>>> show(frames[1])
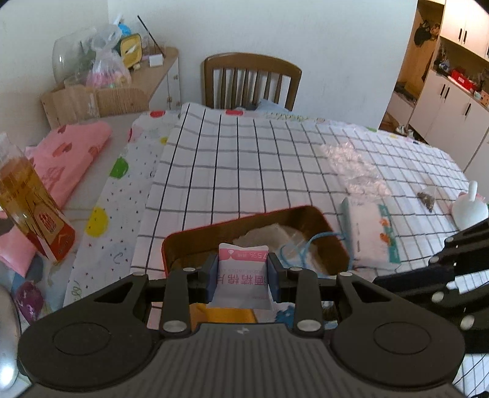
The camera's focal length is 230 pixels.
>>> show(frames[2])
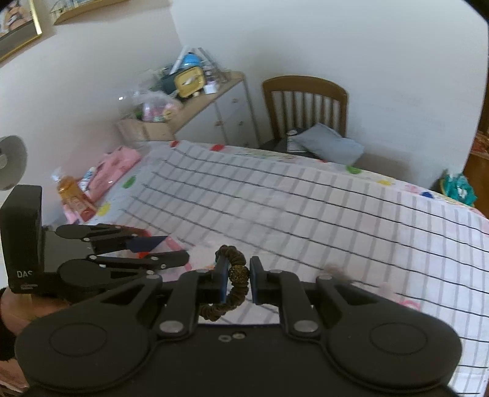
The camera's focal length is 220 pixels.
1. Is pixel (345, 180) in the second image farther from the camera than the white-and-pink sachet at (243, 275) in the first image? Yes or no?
yes
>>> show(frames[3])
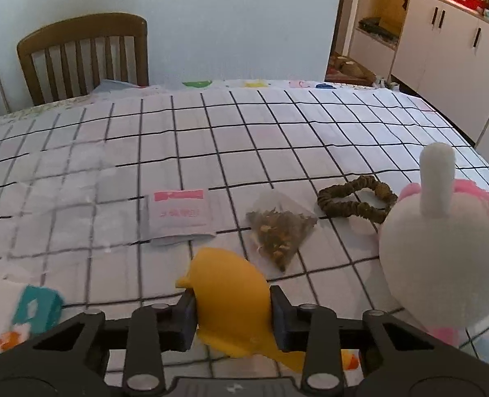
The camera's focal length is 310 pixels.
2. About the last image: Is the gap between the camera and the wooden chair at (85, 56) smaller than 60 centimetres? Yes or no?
no
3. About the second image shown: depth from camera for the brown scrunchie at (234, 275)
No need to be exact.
approximately 13 centimetres
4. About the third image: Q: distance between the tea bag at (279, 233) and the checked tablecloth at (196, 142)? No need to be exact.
approximately 14 centimetres
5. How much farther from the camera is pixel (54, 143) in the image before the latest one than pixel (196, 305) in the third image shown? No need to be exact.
54 centimetres
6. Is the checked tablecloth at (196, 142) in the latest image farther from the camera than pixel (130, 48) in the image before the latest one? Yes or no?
no
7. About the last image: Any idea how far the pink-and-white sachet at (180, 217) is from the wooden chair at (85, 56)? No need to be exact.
approximately 90 centimetres
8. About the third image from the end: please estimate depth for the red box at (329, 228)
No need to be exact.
approximately 25 centimetres
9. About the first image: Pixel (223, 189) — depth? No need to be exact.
approximately 36 centimetres
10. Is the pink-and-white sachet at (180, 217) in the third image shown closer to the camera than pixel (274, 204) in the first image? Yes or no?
yes
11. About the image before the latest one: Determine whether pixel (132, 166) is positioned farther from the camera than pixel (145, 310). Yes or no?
yes
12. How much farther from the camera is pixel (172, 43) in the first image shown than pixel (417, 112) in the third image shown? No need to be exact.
44 centimetres
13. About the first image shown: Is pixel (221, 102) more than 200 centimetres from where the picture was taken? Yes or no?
no
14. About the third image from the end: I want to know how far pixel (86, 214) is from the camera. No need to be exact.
approximately 30 centimetres
